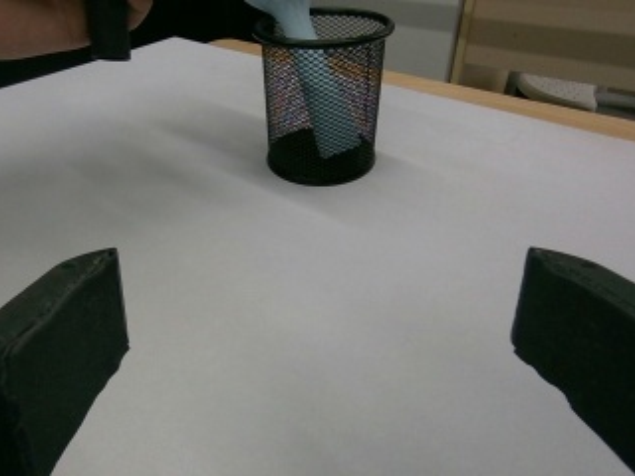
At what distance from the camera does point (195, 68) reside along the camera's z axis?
521 mm

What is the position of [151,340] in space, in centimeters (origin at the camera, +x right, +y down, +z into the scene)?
(-7.9, 4.9, 20.1)

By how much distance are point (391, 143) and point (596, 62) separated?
1.20 m

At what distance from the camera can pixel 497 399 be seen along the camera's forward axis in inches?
7.12

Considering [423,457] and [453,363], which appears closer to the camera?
[423,457]

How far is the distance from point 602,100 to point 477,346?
204.8 cm

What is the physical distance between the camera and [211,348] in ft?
0.65

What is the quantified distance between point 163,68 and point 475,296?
0.47 m

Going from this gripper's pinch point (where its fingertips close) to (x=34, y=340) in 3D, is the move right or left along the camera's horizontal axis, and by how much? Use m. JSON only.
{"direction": "left", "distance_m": 0.040}

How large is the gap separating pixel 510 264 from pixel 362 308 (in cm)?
9.0

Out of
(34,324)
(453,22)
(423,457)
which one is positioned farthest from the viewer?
(453,22)

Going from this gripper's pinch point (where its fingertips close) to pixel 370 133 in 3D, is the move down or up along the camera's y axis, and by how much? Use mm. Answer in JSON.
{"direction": "up", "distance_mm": 79}

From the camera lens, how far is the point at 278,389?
0.18m

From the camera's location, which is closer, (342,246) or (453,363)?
(453,363)

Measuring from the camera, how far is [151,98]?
44.5 centimetres

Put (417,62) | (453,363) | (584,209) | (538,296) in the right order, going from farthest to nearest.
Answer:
1. (417,62)
2. (584,209)
3. (453,363)
4. (538,296)

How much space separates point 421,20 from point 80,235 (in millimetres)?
1425

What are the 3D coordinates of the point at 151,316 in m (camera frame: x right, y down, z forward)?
(-0.084, 0.040, 0.212)

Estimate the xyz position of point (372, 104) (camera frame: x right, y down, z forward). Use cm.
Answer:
(3.6, -8.9, 29.1)

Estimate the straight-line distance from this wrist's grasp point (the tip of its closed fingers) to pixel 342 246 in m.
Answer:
0.14

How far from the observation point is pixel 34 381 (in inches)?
2.31

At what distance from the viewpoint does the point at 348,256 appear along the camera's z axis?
250mm

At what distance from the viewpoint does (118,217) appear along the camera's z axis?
278mm

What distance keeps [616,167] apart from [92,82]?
1.720 ft

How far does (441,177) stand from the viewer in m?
0.32

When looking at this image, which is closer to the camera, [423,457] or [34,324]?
[34,324]

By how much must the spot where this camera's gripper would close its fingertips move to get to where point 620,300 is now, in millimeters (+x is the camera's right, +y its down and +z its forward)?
(49, 4, -40)
